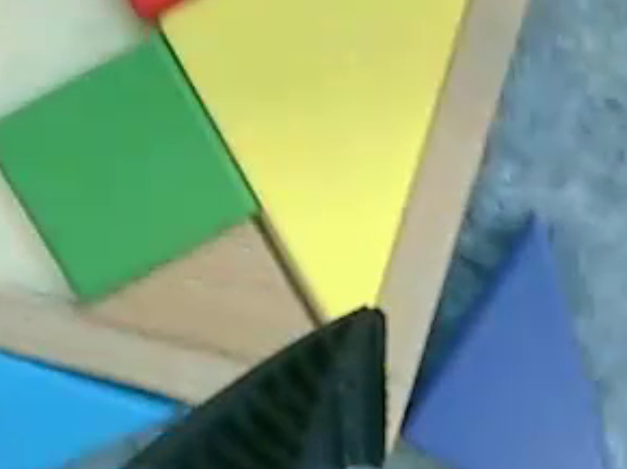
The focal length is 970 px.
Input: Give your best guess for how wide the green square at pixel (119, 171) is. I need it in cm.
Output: 3.6
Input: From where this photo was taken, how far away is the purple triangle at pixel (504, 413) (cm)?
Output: 17.5
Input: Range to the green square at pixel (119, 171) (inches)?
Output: 6.8
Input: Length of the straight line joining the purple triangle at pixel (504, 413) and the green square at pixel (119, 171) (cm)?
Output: 8.1
